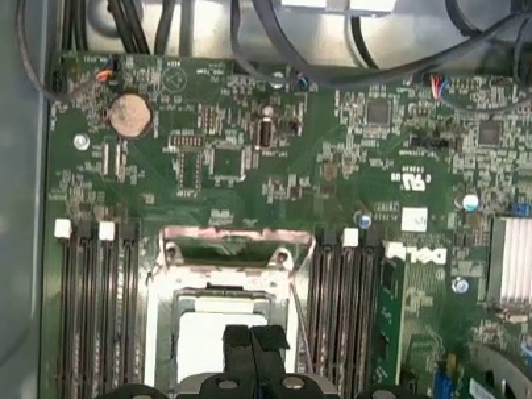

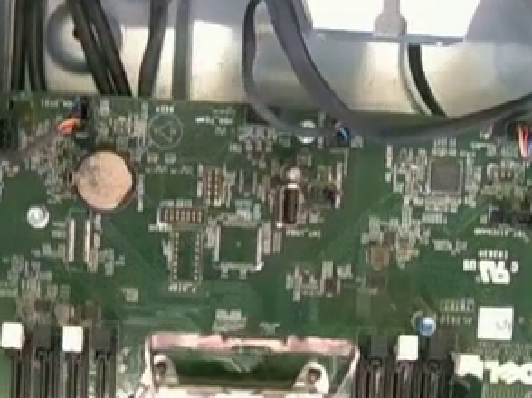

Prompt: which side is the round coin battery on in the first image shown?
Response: left

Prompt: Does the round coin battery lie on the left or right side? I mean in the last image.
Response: left

